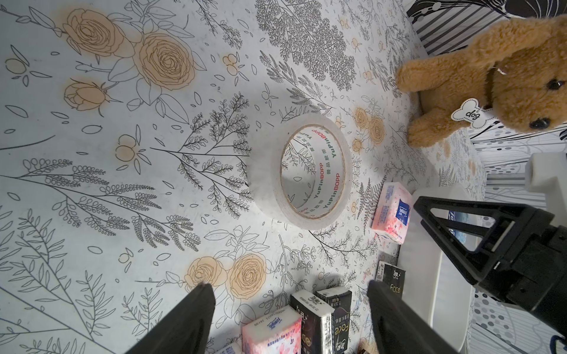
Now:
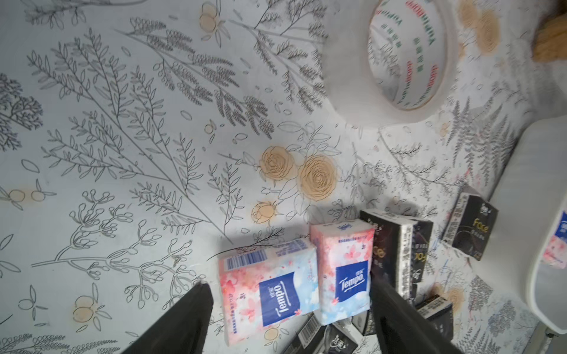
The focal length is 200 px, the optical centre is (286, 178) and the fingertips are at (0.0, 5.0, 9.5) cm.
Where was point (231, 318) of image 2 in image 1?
out of view
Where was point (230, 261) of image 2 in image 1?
out of view
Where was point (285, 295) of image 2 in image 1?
out of view
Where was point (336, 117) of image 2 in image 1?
[263, 216]
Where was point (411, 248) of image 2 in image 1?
[332, 332]
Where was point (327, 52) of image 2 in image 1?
[252, 163]
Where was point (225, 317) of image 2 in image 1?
out of view
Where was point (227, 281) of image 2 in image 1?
out of view
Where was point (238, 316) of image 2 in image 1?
out of view
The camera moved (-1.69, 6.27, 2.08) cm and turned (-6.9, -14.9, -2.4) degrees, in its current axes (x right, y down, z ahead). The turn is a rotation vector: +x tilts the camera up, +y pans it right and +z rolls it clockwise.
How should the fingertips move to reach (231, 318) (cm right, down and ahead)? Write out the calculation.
In image 1: out of view, so can't triangulate
Estimated depth ≈ 13.8 cm
Right of the camera ≈ -3.8 cm
Down from the camera ≈ 9.1 cm
Offset = (right, down, depth) − fingertips = (-3.8, 9.1, 13.8) − (0.0, 5.0, 9.5) = (-3.8, 4.1, 4.3) cm
Would closing now pinch that exact spot? no
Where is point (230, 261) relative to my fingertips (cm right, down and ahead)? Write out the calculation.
In image 1: out of view, so can't triangulate
Estimated depth ≈ 14.8 cm
Right of the camera ≈ -4.2 cm
Down from the camera ≈ 5.8 cm
Offset = (right, down, depth) − fingertips = (-4.2, 5.8, 14.8) − (0.0, 5.0, 9.5) = (-4.2, 0.8, 5.3) cm
Would closing now pinch that exact spot? no
